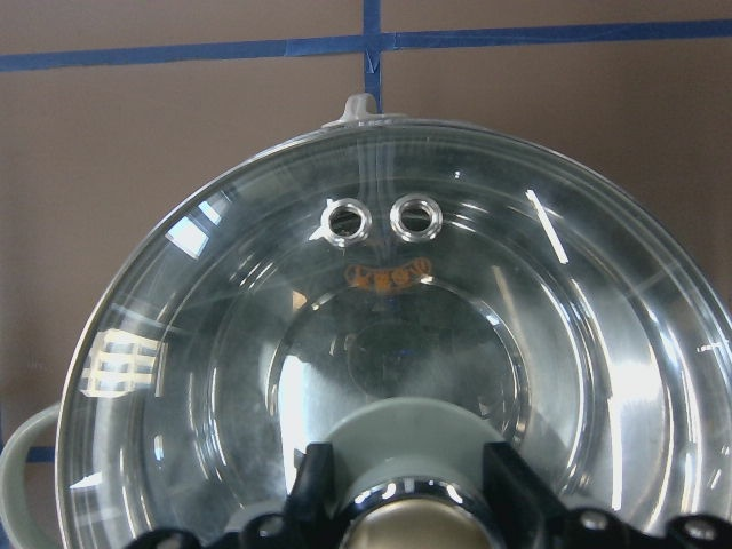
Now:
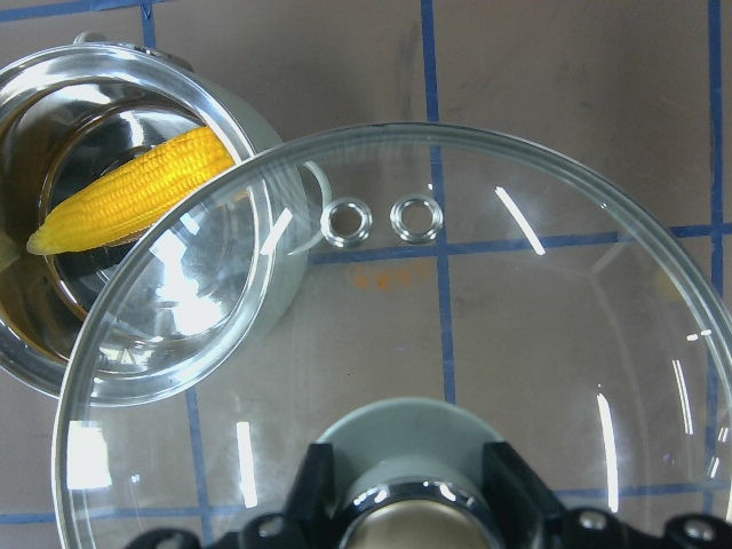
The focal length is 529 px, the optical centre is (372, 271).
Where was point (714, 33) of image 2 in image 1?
out of view
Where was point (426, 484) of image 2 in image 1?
moved
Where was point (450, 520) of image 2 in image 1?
moved
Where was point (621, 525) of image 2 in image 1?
on the gripper
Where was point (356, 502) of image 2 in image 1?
moved
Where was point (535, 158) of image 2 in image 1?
moved
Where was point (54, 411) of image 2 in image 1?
out of view
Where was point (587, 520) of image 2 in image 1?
on the gripper
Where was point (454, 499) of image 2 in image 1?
moved
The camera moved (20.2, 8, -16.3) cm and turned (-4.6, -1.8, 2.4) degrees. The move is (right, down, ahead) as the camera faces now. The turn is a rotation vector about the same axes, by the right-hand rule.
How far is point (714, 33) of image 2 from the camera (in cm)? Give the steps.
In image 1: out of view, so can't triangulate
Depth by eye ~ 43.6 cm
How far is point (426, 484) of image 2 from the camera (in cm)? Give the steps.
In image 1: it moved, so can't triangulate
Depth by eye ~ 12.8 cm
